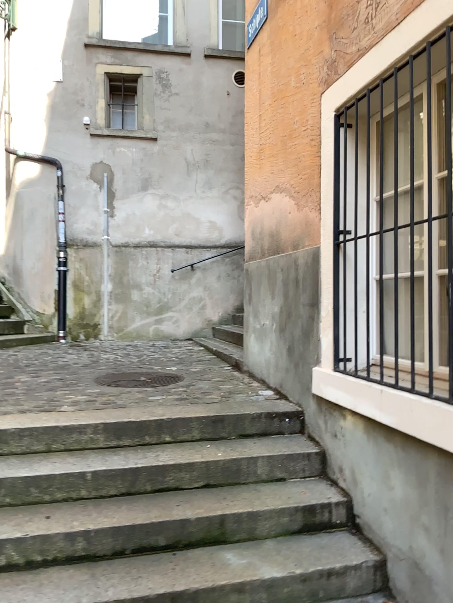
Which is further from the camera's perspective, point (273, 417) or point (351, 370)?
point (273, 417)

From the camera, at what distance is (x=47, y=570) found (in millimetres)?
2160

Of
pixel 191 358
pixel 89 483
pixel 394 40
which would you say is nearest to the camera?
pixel 394 40

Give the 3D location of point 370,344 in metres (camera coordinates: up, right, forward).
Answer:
(-0.22, 0.70, 2.48)

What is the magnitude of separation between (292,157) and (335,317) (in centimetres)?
115

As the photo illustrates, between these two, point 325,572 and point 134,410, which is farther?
point 134,410

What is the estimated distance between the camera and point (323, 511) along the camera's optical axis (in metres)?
2.53

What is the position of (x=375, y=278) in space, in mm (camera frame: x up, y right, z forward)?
(107, 722, 2459)

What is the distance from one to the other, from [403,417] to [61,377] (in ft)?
9.22

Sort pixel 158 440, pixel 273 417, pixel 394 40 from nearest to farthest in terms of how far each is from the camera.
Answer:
1. pixel 394 40
2. pixel 158 440
3. pixel 273 417

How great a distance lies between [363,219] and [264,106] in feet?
5.13

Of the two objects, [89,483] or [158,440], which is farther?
[158,440]

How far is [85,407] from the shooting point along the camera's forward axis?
3105 millimetres

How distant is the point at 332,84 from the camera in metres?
2.70

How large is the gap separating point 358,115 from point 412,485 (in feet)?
6.27

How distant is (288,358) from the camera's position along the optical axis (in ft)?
10.9

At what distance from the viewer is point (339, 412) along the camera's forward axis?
2.66 meters

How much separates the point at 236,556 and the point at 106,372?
2.24 meters

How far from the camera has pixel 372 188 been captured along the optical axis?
9.04 ft

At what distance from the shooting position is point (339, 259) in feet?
9.15

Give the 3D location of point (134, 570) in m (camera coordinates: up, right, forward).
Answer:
(-1.17, -0.40, 2.17)

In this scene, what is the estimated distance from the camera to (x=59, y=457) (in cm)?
268

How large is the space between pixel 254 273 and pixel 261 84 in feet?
4.81
